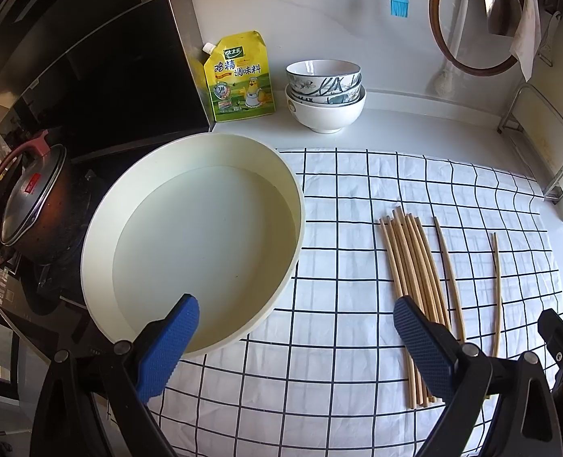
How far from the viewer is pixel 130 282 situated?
272 millimetres

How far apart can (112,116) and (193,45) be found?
0.24 metres

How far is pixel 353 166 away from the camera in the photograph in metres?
0.34

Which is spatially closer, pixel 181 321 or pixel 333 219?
pixel 181 321

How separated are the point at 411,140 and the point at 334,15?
0.27 metres

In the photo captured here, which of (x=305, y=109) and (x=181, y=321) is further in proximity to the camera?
(x=305, y=109)

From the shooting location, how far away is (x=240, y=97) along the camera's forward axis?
42.5 cm

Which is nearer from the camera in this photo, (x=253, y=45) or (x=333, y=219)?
(x=333, y=219)

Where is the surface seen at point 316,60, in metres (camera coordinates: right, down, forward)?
(0.055, -0.290, 0.353)

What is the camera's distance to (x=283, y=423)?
19.5cm

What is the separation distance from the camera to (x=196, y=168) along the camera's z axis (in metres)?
0.35

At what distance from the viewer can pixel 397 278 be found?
0.26 meters

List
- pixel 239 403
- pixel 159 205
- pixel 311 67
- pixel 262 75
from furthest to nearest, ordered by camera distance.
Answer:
pixel 262 75 → pixel 311 67 → pixel 159 205 → pixel 239 403

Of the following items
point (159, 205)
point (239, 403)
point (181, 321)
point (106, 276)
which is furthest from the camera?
point (159, 205)

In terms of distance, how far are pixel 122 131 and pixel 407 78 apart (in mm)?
615

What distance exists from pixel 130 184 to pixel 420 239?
1.342ft

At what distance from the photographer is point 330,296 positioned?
263 millimetres

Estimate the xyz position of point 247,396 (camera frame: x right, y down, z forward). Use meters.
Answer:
(-0.038, 0.176, 0.215)

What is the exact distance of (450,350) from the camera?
6.1 centimetres

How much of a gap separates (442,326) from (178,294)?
0.854ft

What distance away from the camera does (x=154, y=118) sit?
418mm

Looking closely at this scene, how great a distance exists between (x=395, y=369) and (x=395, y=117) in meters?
0.44

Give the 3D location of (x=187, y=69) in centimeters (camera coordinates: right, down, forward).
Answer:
(-16.3, -26.6, 33.3)
